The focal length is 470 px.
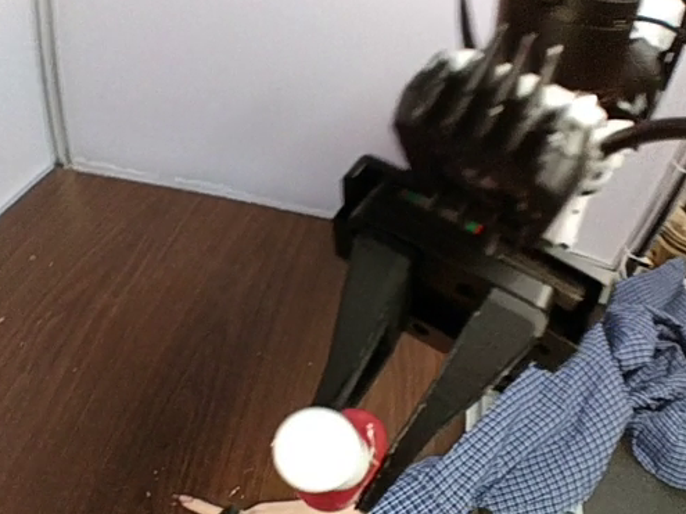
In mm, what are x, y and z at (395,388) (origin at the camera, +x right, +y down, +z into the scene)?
(55, 136, 470)

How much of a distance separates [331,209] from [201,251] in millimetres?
231

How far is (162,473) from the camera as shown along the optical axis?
358mm

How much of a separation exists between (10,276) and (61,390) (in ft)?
0.695

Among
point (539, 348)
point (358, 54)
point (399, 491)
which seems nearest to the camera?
point (539, 348)

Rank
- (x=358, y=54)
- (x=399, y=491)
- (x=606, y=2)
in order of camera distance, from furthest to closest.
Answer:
(x=358, y=54) → (x=399, y=491) → (x=606, y=2)

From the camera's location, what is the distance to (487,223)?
15.0 centimetres

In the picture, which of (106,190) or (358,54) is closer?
(358,54)

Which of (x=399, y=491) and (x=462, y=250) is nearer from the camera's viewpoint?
(x=462, y=250)

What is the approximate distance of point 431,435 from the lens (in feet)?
0.419

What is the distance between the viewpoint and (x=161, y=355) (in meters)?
0.458

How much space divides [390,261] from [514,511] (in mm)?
348

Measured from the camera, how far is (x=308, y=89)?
2.060ft

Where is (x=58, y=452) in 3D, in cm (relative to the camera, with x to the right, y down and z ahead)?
(-26.4, 17.5, 35.0)

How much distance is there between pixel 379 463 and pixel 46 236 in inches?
24.76

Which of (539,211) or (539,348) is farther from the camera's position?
(539,348)

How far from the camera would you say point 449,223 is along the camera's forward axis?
5.92 inches

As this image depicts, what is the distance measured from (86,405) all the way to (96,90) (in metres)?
0.535

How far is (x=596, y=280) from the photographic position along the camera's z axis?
138mm

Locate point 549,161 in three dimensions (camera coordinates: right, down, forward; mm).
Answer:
(33, -16, 69)

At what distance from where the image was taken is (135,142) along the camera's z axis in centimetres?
72.6

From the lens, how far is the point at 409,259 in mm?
144

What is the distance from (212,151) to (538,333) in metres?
0.671
